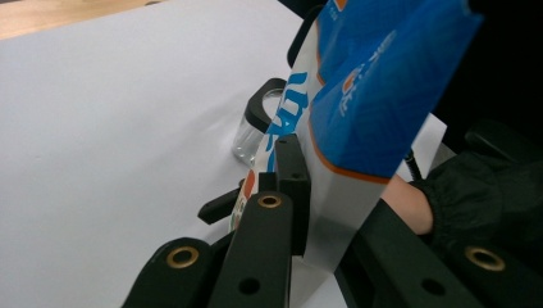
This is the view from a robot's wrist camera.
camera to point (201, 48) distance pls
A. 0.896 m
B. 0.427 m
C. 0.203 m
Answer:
B
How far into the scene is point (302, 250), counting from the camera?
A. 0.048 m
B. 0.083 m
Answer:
B
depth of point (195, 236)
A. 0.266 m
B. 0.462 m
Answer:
A
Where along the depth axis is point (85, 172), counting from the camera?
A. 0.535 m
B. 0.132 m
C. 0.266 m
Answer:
C
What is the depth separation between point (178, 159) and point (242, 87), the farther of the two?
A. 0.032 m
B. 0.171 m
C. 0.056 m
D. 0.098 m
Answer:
D
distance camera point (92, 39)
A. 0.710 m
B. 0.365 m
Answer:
B
